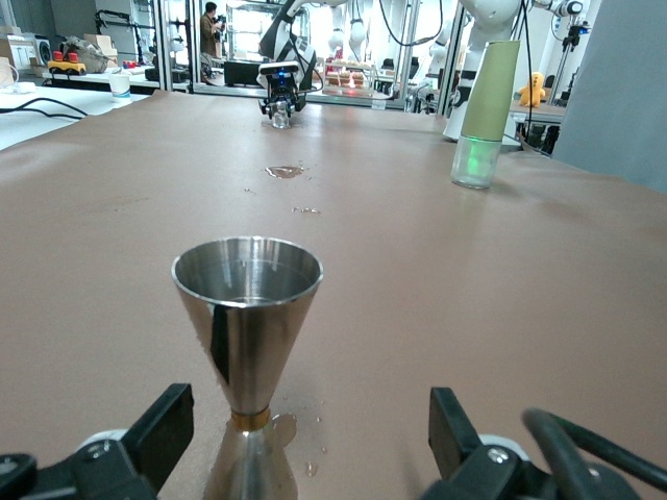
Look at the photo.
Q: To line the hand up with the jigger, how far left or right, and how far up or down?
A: left: 2.3 cm and up: 5.1 cm
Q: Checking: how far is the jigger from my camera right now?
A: 15.1 cm
